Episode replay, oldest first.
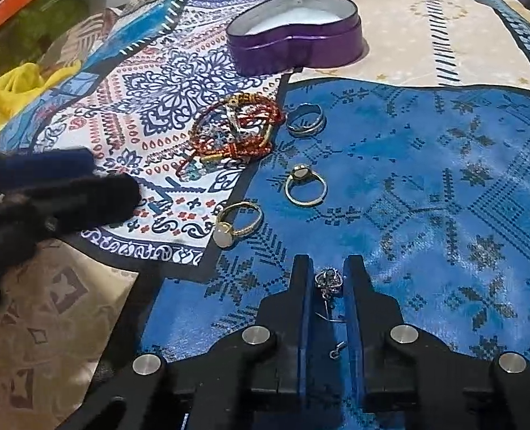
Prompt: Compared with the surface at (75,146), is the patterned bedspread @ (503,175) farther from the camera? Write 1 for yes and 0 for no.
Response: 0

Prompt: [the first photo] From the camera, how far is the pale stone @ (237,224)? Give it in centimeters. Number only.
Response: 15.1

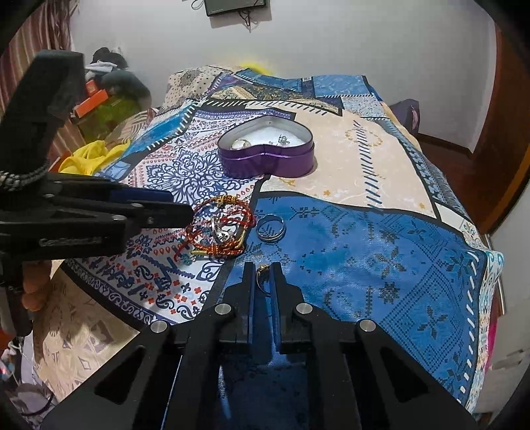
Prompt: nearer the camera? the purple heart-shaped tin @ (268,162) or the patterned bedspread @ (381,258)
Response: patterned bedspread

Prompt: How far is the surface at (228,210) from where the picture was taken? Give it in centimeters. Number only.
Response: 17.6

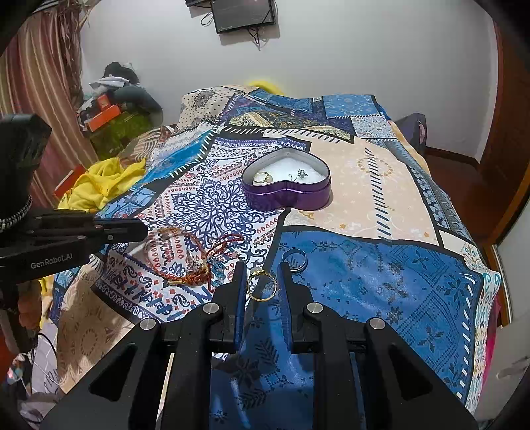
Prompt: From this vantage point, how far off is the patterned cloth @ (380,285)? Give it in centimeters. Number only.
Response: 12.7

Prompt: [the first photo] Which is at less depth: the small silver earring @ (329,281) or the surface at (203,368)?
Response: surface at (203,368)

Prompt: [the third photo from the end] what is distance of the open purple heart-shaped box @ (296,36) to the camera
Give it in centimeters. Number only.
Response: 22.0

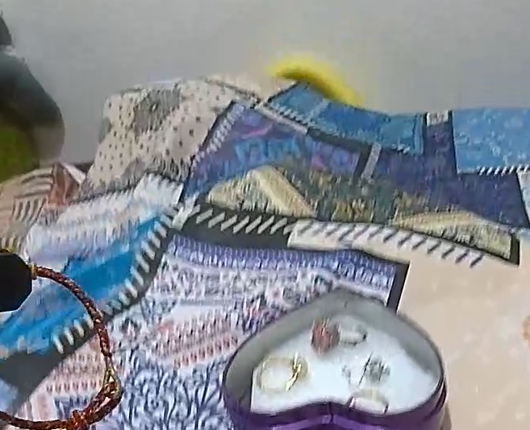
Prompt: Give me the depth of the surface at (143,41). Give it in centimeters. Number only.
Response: 156.7

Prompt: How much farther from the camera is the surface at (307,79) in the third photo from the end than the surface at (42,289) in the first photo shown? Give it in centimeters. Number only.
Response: 53.0

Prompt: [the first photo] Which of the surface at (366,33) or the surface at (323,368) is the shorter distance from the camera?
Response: surface at (323,368)

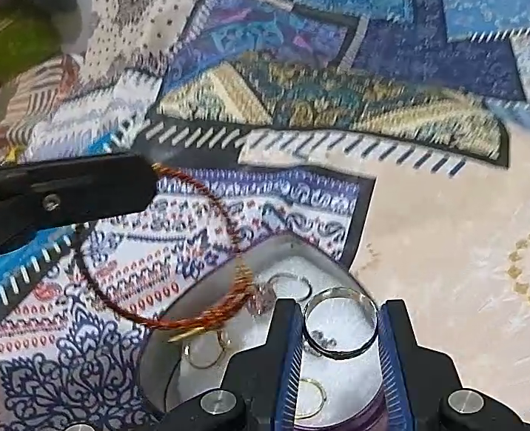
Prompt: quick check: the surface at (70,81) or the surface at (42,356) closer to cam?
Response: surface at (42,356)

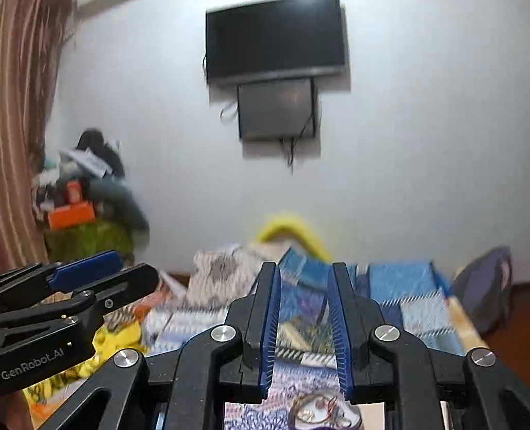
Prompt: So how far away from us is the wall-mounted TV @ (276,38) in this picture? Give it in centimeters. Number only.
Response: 142.8

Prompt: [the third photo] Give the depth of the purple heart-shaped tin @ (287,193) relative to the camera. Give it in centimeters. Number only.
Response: 21.8

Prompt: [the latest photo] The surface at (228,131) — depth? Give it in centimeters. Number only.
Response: 168.5

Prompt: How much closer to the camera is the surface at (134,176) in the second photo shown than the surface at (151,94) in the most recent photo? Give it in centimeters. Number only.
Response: 154.0

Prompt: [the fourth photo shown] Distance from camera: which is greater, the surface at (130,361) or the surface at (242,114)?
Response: surface at (242,114)

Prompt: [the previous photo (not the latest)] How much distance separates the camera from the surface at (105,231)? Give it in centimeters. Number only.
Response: 28.5

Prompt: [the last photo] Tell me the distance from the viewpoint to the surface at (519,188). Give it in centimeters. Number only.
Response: 131.9

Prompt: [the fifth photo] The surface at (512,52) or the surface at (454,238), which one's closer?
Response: surface at (454,238)

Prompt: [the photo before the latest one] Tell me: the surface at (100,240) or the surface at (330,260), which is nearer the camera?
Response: surface at (330,260)

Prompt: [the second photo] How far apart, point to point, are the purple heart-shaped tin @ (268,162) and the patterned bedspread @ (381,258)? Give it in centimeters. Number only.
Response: 13.6

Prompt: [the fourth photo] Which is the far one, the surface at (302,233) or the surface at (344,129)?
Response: surface at (344,129)

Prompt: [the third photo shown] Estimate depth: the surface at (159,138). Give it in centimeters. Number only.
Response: 97.2

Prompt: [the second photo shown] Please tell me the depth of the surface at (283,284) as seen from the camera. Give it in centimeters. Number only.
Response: 9.5

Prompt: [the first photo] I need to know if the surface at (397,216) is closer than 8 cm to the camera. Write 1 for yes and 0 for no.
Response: 0

